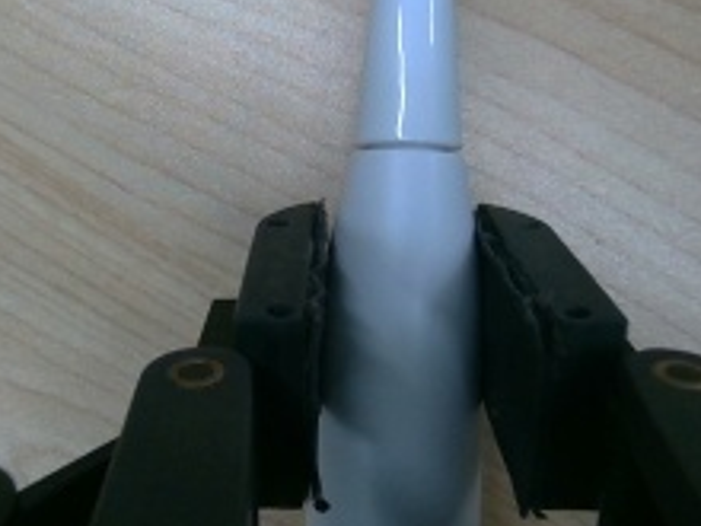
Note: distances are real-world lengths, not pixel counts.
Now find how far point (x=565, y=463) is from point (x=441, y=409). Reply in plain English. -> About 16 mm, straight-line.
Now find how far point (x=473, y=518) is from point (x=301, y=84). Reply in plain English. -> About 70 mm, straight-line.
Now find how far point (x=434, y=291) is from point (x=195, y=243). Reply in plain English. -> About 47 mm, straight-line.
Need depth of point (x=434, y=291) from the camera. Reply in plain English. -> 86 mm, roughly.
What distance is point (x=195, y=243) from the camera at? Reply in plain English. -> That's 115 mm.
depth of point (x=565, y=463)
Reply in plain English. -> Maybe 77 mm.
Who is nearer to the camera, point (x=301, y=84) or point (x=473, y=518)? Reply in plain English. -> It looks like point (x=473, y=518) is nearer.
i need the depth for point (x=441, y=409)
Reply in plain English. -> It's about 86 mm away.
